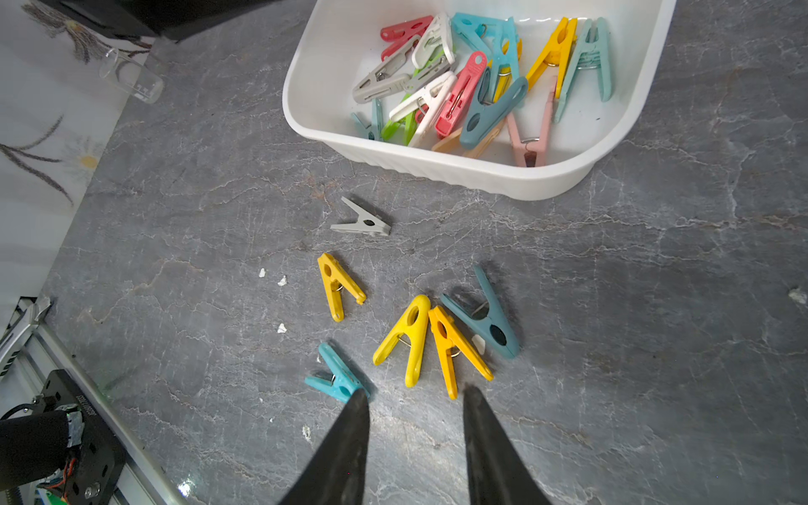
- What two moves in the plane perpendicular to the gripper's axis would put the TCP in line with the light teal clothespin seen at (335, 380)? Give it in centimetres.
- Left: 5.9 centimetres and down: 9.8 centimetres
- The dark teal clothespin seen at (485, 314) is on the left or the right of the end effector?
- Right
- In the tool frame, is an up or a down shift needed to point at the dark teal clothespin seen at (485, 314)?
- Down
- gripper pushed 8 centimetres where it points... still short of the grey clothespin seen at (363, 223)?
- Yes
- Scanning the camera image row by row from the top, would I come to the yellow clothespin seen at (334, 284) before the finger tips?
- Yes
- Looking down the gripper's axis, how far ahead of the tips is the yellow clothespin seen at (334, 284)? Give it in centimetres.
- ~14.1 centimetres
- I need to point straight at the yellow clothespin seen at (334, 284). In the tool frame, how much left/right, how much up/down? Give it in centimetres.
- Left: 6.6 centimetres and down: 4.9 centimetres
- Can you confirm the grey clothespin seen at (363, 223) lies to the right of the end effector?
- No
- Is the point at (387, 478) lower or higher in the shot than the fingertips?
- Lower
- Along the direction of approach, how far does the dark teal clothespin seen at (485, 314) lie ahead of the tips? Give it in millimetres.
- ~94 millimetres
